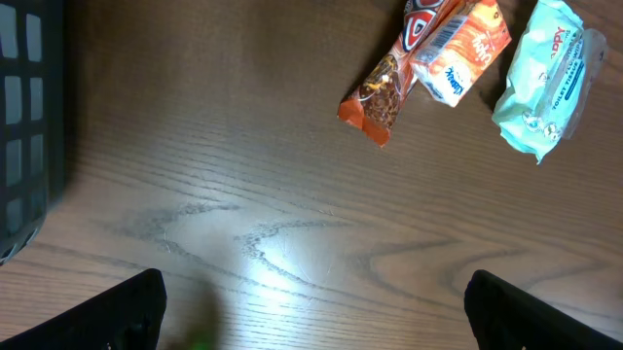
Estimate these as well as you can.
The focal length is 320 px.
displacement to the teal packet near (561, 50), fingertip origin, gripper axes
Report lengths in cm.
Right: 20.0 cm, up: 5.2 cm, forward: 20.1 cm

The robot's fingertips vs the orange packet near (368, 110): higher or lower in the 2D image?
Lower

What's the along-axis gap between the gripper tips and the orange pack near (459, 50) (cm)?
Roughly 18.1 cm

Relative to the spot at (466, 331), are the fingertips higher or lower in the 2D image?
Higher

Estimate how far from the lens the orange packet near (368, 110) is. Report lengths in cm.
Roughly 25.1 cm

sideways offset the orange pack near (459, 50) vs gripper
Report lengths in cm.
Right: 10.9 cm

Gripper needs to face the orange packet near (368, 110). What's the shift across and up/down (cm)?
Right: 4.4 cm, up: 0.8 cm

